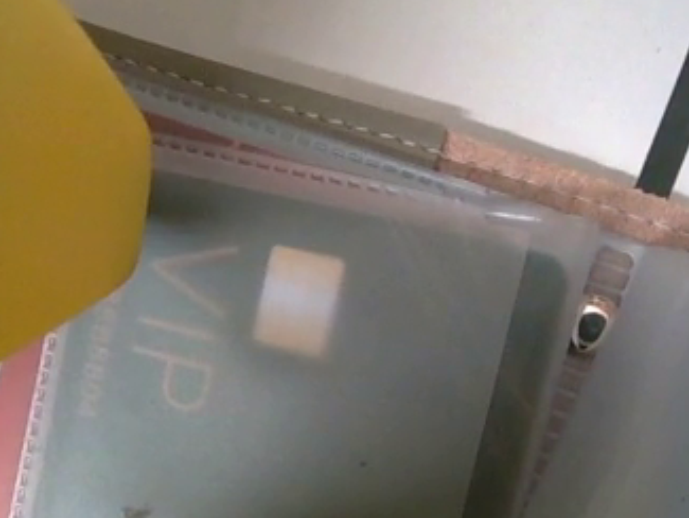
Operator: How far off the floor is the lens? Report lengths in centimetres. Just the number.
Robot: 9.8
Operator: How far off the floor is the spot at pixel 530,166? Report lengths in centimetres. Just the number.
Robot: 0.0
